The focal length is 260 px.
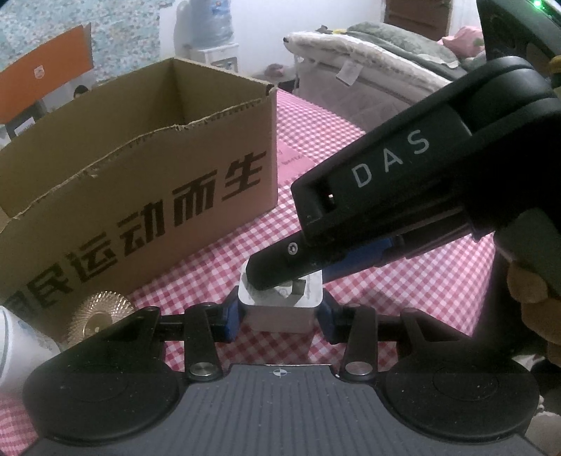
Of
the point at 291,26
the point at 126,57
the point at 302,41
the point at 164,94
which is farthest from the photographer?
the point at 291,26

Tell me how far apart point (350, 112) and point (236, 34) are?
139.1cm

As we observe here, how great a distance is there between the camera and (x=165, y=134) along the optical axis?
0.118 meters

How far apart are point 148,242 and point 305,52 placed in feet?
2.120

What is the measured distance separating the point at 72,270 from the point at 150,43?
1681mm

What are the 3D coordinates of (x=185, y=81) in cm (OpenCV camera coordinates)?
(-10.8, -16.9, 25.0)

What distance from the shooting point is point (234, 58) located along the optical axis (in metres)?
1.369

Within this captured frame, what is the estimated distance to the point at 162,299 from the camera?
0.565 ft

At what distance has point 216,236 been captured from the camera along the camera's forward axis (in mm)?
202

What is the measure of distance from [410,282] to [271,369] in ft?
0.490

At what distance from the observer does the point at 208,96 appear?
221 millimetres

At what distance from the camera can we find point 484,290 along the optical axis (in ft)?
0.555

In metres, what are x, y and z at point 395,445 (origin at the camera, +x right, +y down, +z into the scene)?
(0.022, 0.041, 0.035)

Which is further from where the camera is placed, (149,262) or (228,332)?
(149,262)

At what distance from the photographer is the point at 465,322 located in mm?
154

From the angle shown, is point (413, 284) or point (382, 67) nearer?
point (413, 284)

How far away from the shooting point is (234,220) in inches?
7.94
